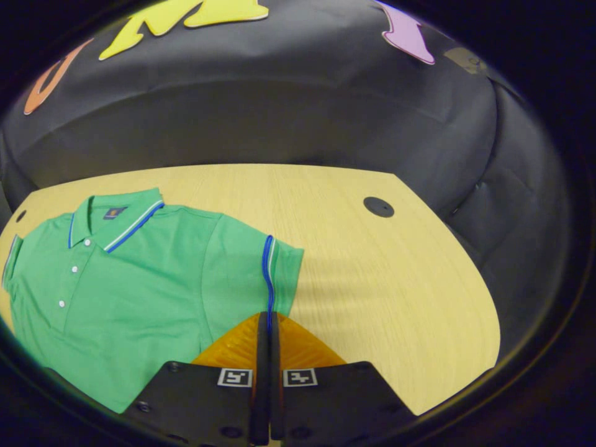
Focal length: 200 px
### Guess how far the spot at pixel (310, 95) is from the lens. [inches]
11.2in

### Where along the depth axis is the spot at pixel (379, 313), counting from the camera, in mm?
164mm

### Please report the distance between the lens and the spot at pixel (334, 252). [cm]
21.5cm

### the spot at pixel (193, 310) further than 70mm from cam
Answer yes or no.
Yes

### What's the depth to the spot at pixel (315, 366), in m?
0.073m

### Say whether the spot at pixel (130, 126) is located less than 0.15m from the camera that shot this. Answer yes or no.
No

